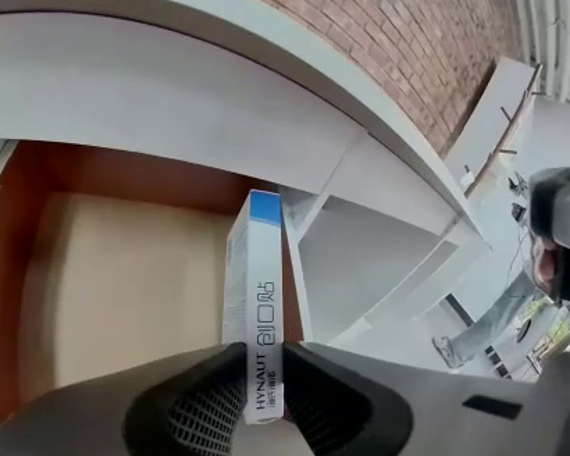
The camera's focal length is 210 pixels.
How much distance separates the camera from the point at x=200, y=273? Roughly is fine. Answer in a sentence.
I'd say 246 mm.

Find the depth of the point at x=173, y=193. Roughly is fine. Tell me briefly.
Looks like 248 mm.

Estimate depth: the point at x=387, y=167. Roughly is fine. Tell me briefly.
Roughly 259 mm from the viewpoint.

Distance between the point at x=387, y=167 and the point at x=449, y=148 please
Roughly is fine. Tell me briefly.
roughly 1537 mm

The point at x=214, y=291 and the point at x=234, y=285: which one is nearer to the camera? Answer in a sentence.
It's the point at x=234, y=285.

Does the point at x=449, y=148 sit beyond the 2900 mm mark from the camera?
no

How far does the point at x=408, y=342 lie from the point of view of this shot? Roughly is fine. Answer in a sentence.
It's 1097 mm away.

